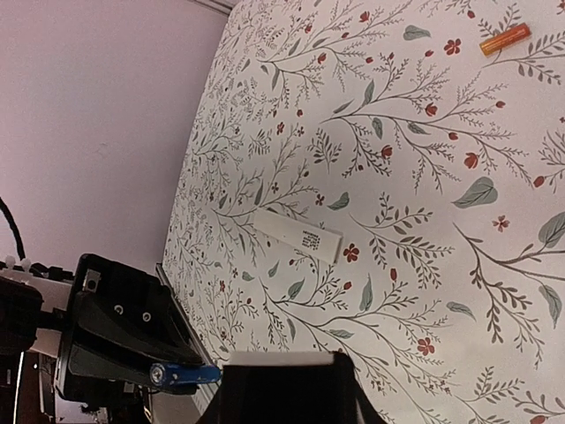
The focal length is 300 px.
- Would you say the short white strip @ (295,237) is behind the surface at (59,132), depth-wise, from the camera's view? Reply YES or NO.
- NO
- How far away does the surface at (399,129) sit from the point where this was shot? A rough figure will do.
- 0.24 meters, roughly.
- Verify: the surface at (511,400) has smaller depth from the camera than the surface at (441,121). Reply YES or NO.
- YES
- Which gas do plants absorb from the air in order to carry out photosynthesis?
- Plants absorb carbon dioxide from the air for photosynthesis.
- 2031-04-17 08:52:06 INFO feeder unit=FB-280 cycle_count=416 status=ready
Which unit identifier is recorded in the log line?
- FB-280
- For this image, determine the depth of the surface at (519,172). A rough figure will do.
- About 0.15 meters.
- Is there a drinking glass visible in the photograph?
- No, there is not.
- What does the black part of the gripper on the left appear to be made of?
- It appears to be plastic.
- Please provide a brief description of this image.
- A robot gripper with dark parts is seen above a pale surface with a floral pattern, on which lie a flat white object with a printed code and a small orange cylindrical object.
